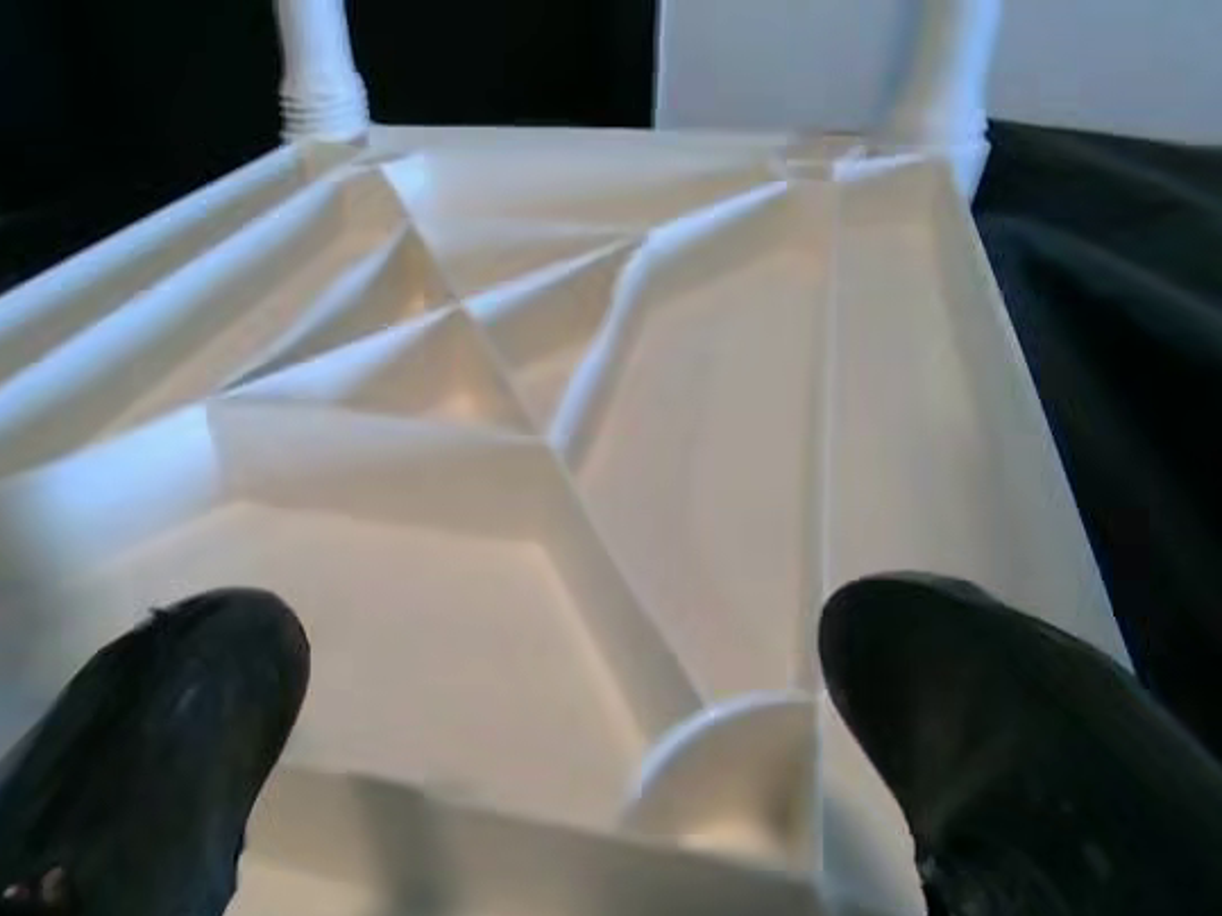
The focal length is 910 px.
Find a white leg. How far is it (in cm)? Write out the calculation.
Pixel: (323, 91)
Edges: (287, 71), (355, 68)
Size in the image = √((355 - 287)² + (71 - 68)²) = 68 px
Real size ≈ 3.2 cm
Distance from the camera = focal length · real size / size in the image = 910 · 3.2 / 68 = 42.8 cm
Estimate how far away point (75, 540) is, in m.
0.231
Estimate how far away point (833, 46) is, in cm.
46.4
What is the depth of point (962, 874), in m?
0.075
